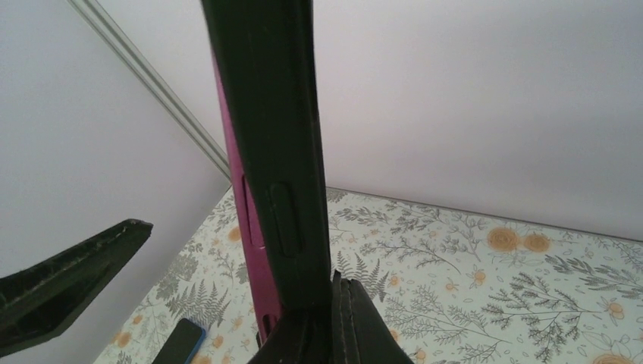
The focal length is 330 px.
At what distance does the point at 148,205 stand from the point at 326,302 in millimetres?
748

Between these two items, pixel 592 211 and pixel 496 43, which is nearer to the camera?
pixel 496 43

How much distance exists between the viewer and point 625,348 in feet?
1.09

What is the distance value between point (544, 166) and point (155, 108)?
71.1cm

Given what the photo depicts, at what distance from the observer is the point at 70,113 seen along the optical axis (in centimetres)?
58.1

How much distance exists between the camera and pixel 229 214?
74.2 centimetres

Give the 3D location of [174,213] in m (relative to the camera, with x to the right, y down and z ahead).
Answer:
(-0.350, 0.067, 0.768)

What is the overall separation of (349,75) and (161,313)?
55.9cm

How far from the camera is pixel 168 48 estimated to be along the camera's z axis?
0.58 metres

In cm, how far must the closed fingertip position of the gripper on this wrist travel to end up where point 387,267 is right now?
42.8

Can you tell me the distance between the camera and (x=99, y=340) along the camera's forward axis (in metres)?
0.67

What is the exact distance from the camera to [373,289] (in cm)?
48.7

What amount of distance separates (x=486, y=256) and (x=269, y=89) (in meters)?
0.48

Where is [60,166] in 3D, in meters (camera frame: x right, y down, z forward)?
(-0.473, -0.033, 0.580)

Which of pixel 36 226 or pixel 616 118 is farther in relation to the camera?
pixel 36 226

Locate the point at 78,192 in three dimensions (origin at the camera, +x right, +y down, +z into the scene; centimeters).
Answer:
(-46.1, 1.4, 60.8)

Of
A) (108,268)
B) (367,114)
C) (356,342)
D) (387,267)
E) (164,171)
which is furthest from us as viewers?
(164,171)

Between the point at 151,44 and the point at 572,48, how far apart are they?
635 millimetres

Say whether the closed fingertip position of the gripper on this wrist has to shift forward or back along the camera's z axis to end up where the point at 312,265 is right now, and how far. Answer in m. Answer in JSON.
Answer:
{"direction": "back", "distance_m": 0.029}

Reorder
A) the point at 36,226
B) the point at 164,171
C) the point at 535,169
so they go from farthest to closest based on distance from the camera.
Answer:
the point at 164,171
the point at 36,226
the point at 535,169

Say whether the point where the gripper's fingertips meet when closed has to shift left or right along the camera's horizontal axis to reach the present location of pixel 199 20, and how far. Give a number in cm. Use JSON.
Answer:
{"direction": "left", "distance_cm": 18.7}

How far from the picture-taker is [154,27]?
55.1cm

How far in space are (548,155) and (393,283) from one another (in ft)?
0.85

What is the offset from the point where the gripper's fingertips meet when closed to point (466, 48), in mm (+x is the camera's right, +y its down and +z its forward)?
(137, -166, 218)

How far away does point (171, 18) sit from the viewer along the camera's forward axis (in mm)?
509

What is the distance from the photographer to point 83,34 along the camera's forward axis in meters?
0.58

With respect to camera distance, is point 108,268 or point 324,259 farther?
point 108,268
